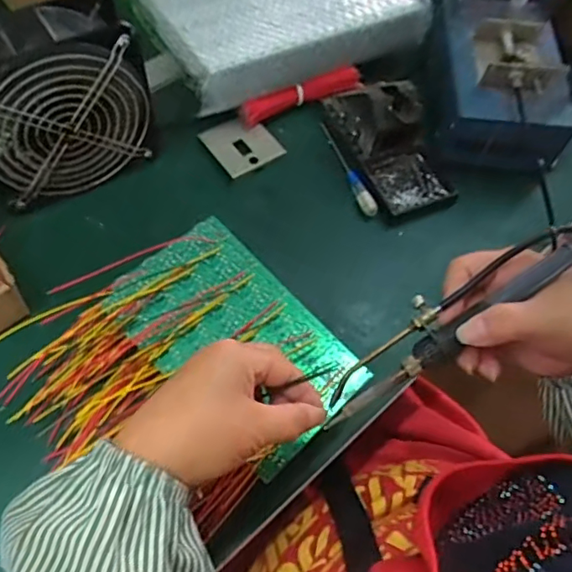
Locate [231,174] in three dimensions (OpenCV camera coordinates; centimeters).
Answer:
(-5.3, -10.9, 53.4)

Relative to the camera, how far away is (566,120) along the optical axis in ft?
1.673

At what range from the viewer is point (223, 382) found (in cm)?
27.5

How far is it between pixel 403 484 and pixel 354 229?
9.29 inches

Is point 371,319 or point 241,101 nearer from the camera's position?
point 371,319

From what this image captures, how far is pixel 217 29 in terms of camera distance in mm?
560

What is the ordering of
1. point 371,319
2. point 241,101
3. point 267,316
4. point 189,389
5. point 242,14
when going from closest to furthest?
point 189,389 → point 267,316 → point 371,319 → point 241,101 → point 242,14

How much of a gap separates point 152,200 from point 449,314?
0.305 m

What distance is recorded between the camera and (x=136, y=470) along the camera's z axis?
0.244 meters

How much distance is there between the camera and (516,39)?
20.61 inches

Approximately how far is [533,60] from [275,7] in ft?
0.885

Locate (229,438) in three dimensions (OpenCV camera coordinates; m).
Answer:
(-0.028, 0.074, 0.267)

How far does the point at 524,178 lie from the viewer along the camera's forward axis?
570 millimetres

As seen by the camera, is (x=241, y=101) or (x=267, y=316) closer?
(x=267, y=316)

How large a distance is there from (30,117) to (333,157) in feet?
0.935

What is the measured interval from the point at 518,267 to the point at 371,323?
0.157 metres

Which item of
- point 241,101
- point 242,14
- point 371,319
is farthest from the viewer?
point 242,14

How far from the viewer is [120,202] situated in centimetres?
50.3

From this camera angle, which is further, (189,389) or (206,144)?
(206,144)

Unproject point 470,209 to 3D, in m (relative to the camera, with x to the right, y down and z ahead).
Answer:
(0.196, -0.082, 0.582)

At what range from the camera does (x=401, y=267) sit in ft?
1.856

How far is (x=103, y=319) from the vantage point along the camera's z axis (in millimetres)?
393

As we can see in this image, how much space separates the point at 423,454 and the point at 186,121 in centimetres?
40.3
